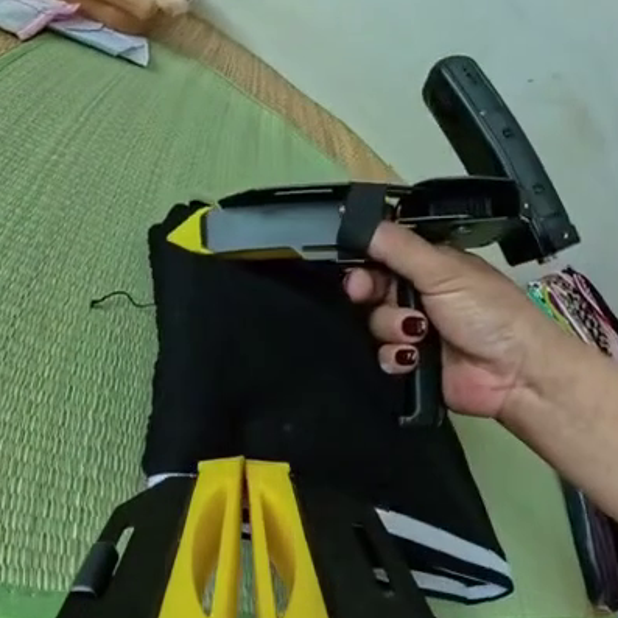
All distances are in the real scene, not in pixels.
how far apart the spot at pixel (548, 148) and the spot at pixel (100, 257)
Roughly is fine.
114 cm
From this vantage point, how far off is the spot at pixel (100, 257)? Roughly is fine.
25 cm
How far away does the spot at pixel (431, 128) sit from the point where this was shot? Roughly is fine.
104 cm
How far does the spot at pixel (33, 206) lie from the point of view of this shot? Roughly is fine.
24 cm
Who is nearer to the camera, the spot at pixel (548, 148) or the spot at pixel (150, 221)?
the spot at pixel (150, 221)
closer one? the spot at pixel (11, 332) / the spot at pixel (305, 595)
the spot at pixel (305, 595)
